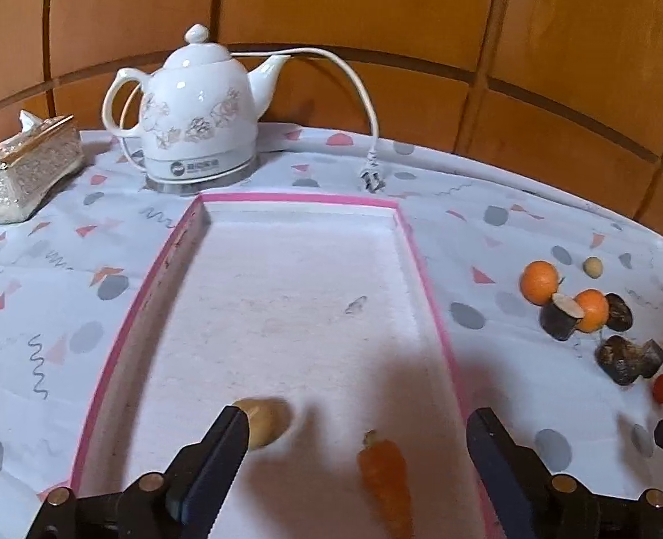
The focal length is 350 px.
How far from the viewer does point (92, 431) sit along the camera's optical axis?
0.428 ft

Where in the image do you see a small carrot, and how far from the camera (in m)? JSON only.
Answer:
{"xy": [387, 484], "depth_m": 0.135}

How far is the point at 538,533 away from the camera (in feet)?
0.162

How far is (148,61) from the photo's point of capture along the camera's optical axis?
44.4 cm

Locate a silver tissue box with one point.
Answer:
[30,175]

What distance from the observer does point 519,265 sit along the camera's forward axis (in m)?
0.330

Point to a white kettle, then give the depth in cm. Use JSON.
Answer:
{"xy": [200, 111], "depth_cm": 33.4}

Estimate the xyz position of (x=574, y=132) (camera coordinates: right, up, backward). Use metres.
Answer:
(0.373, 0.232, -0.428)

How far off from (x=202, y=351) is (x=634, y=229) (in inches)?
27.96

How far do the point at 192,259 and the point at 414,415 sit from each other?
0.209 m

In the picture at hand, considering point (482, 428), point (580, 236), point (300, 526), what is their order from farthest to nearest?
1. point (580, 236)
2. point (300, 526)
3. point (482, 428)

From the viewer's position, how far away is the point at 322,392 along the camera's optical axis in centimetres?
19.0

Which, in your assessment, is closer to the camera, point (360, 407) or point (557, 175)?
point (360, 407)

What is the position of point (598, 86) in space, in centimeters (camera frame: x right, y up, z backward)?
(39.5, 30.1, -36.8)

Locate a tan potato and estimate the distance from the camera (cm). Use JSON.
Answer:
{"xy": [264, 421], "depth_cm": 16.0}

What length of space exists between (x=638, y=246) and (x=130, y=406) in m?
0.624

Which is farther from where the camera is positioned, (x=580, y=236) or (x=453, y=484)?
(x=580, y=236)

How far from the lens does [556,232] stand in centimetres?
38.0

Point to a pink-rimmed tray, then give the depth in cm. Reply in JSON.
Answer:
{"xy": [360, 336], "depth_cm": 22.7}

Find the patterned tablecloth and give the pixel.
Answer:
(17, 317)

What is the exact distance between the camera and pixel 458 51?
39.6 centimetres

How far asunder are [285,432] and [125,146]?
1.468 ft

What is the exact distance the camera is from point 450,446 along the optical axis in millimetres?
166
